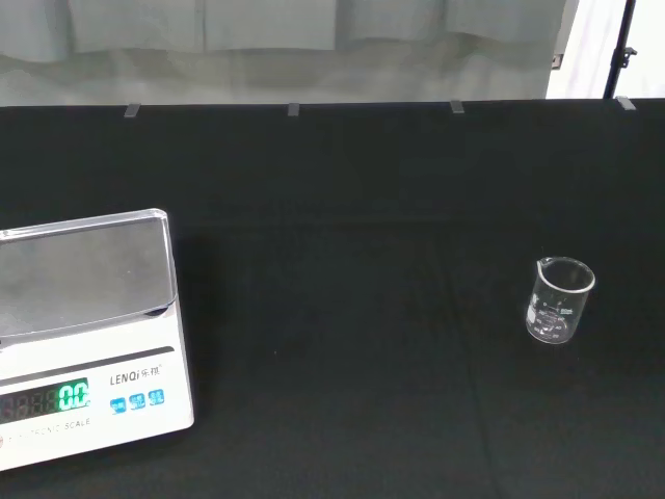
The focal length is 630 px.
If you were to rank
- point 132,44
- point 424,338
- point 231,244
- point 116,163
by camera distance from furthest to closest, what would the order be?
point 132,44 > point 116,163 > point 231,244 > point 424,338

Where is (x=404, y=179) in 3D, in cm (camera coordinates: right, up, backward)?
(9.8, 10.1, -89.9)

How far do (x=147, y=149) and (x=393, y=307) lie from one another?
1.602 ft

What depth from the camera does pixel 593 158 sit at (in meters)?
0.936

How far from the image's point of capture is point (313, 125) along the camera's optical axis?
3.341 feet

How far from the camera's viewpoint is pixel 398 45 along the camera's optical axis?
1.260 metres

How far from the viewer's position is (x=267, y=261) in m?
0.764

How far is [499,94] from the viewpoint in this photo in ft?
4.447

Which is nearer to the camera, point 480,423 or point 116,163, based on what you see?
point 480,423

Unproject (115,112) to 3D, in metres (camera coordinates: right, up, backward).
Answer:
(-0.362, 0.227, -1.054)

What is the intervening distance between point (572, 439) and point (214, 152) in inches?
24.97

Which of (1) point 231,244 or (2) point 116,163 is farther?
(2) point 116,163

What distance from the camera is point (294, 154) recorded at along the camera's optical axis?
952 mm

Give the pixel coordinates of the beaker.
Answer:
(560, 300)

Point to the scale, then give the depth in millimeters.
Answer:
(82,322), 585 millimeters

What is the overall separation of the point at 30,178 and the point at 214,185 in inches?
10.33

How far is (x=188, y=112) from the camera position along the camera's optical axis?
3.461ft

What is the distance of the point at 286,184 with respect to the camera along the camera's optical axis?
35.03 inches

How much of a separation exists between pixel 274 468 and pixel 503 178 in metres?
0.536
